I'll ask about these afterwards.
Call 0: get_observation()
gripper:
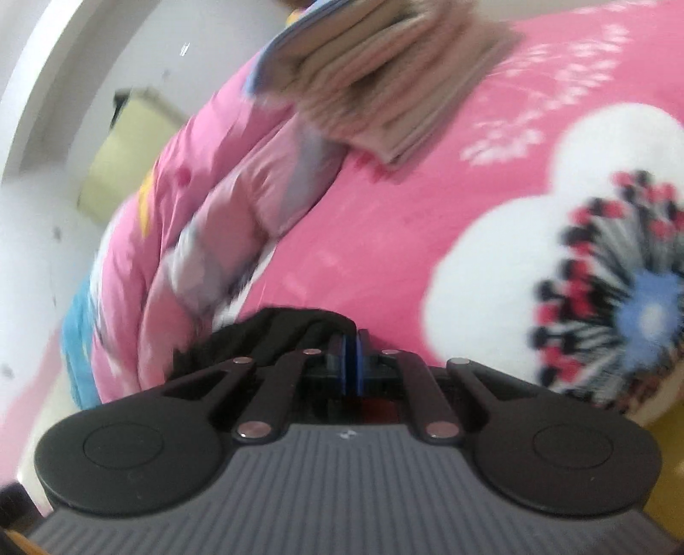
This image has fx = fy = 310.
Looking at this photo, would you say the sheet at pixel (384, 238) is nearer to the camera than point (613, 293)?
No

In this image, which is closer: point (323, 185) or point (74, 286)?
point (323, 185)

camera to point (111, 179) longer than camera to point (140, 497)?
Yes

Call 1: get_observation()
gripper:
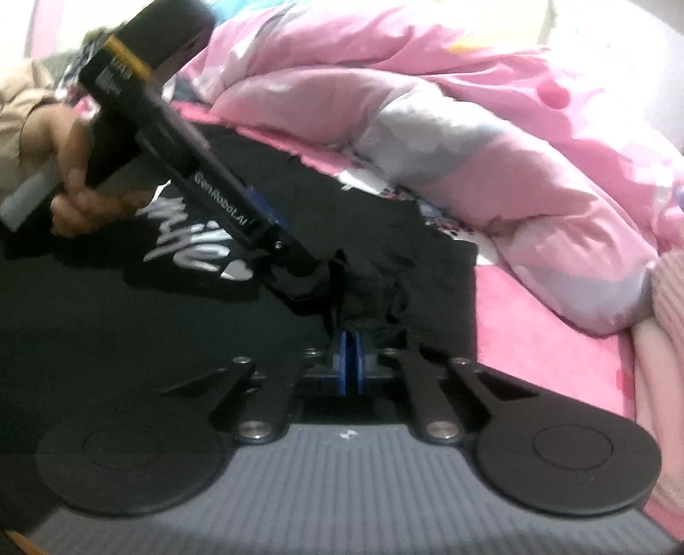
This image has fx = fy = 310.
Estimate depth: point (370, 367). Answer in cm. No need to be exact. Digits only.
9

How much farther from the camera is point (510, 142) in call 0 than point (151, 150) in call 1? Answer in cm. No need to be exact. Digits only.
8

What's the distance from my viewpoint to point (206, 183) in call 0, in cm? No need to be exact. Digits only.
55

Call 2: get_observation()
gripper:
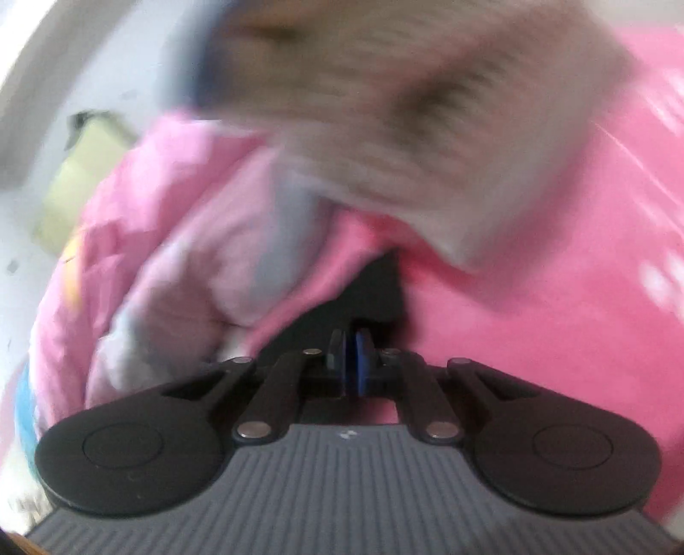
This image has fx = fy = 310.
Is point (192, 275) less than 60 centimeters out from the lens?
Yes

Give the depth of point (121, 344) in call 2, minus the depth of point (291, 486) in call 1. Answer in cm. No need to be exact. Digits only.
30

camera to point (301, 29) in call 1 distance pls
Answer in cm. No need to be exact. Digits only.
39

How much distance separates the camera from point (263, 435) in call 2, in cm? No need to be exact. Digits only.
5

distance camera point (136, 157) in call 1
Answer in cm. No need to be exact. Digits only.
14

